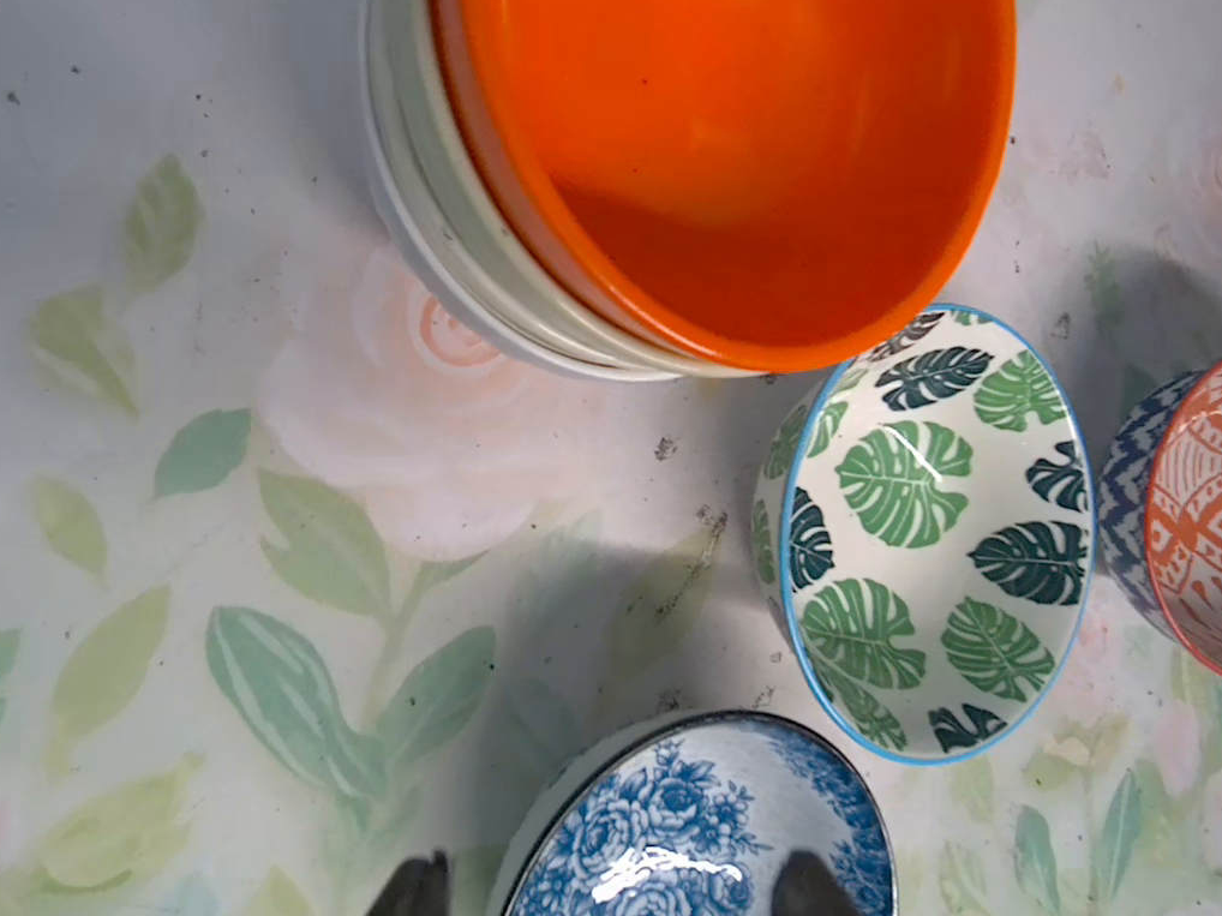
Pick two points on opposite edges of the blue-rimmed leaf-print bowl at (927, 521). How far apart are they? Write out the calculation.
Physical size ~ 10.8 cm
Edges: (780, 611), (1089, 467)
Size in the image = sqrt((1089 - 780)**2 + (611 - 467)**2) = 341 px
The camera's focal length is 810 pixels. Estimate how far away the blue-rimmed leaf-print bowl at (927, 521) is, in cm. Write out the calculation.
Distance from the camera = focal length * physical size / size in the image = 810 * 10.8 / 341 = 25.7 cm
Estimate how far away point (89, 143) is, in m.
0.191
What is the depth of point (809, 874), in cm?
8.7
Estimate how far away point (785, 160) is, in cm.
17.5
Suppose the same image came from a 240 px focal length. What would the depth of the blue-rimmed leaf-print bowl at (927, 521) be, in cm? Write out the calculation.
Distance from the camera = focal length * physical size / size in the image = 240 * 10.8 / 341 = 7.6 cm
